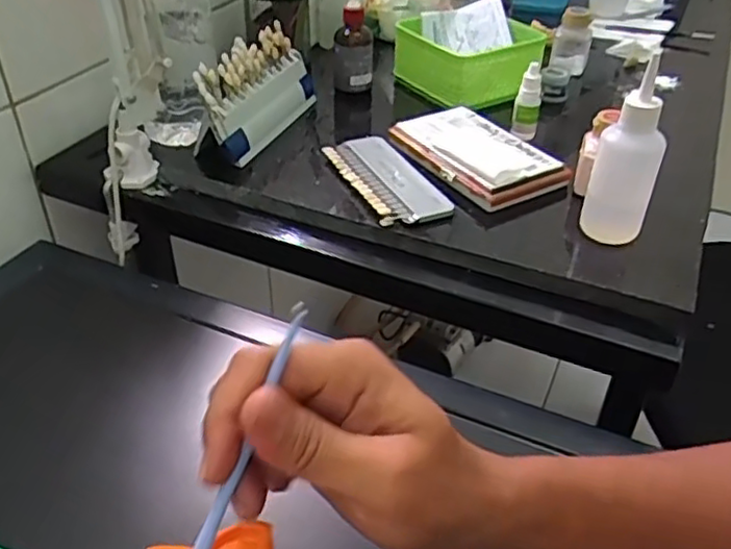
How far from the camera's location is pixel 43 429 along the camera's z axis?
0.547 m

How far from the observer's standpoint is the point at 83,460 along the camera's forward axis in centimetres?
54.8

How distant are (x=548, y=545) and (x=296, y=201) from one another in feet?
1.206

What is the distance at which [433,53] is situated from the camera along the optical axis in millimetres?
737

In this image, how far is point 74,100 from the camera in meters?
0.732

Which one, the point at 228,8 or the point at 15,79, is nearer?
the point at 15,79

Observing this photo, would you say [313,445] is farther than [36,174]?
No

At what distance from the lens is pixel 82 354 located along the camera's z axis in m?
0.564

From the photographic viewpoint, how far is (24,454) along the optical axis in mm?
541

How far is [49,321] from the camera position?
57.7cm

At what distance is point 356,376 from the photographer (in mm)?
279

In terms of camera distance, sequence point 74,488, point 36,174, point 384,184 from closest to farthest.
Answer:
point 74,488, point 384,184, point 36,174

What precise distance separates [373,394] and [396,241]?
0.979 feet

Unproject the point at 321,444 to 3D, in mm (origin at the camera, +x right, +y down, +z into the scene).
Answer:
(-17, 65, 262)

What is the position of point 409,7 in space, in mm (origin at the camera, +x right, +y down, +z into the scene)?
(59, -356, 911)

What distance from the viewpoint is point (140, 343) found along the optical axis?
1.867ft

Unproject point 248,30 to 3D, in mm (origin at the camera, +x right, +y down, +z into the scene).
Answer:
(-147, -305, 855)

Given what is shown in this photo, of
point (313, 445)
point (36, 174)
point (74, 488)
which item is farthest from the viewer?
point (36, 174)

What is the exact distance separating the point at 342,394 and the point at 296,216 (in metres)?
0.341

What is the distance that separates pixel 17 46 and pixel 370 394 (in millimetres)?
528

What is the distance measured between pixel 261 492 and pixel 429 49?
0.583 m

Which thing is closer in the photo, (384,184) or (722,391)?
(384,184)

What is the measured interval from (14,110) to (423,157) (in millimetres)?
391
